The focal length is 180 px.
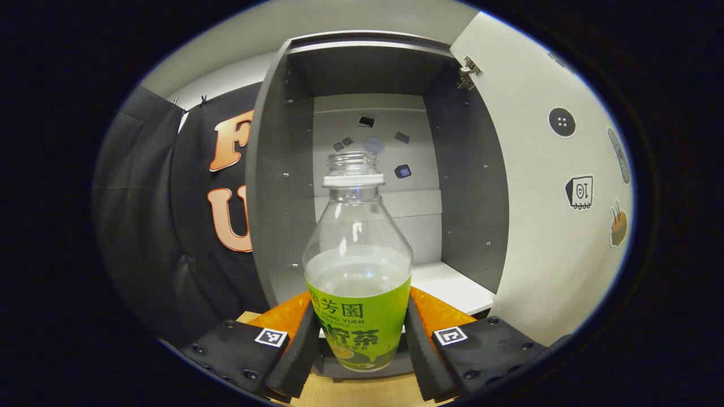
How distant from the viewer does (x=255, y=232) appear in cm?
18.6

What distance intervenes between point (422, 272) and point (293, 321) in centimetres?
39.7

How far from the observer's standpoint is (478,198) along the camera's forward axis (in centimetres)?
30.4

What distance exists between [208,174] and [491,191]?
994 millimetres

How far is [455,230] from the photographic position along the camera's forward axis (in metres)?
0.396

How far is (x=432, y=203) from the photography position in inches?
18.44

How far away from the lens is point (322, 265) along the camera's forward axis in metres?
0.084

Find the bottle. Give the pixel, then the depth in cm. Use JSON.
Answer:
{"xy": [357, 265], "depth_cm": 8.1}

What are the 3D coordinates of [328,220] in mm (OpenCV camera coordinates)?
(-17, 9, 93)

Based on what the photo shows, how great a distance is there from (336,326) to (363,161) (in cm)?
10.7

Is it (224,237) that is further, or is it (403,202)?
(224,237)

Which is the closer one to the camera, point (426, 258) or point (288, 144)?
point (288, 144)

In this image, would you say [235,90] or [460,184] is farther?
[235,90]

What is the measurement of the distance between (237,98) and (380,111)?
80.0 centimetres

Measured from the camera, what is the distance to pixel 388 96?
0.469 m

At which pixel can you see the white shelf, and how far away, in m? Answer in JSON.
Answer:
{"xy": [447, 285], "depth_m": 0.310}

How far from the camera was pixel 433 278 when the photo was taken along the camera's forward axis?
36.2 centimetres

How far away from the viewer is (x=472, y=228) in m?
0.327

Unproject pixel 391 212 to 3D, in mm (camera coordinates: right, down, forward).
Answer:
(78, 25, 465)

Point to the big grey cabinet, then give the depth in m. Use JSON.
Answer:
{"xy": [283, 186], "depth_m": 0.267}
